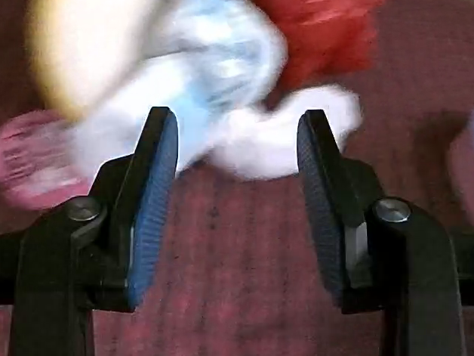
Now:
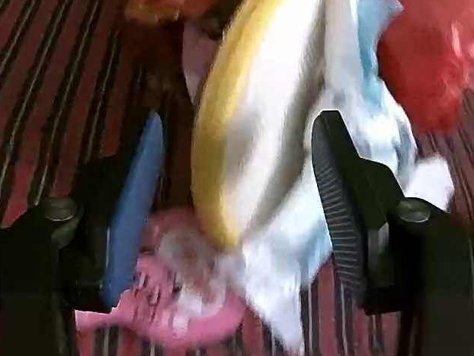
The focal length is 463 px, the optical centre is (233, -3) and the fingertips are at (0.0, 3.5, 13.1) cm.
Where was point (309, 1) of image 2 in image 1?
out of view
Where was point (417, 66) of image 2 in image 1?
out of view
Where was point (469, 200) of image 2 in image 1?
[383, 139]
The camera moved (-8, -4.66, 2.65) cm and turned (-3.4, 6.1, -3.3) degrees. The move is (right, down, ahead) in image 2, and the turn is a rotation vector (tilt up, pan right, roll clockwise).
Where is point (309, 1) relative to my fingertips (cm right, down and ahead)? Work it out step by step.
Same point in image 1: out of view, so can't triangulate
Estimated depth ≈ 15.8 cm
Right of the camera = (x - centre x) * depth / focal length = (309 - 233) * 15.8 / 463 = 2.6 cm
Down from the camera = (y - centre y) * depth / focal length = (1 - (-3)) * 15.8 / 463 = 0.1 cm
Offset = (right, down, depth) - fingertips = (2.6, 0.1, 15.8) - (0.0, 3.5, 13.1) = (2.6, -3.4, 2.7) cm
Between the fingers? no
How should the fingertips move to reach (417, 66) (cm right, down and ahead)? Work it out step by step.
Same point in image 1: out of view, so can't triangulate
Estimated depth ≈ 19.7 cm
Right of the camera ≈ 8.3 cm
Down from the camera ≈ 3.1 cm
Offset = (right, down, depth) - fingertips = (8.3, 3.1, 19.7) - (0.0, 3.5, 13.1) = (8.3, -0.4, 6.6) cm
Between the fingers? no
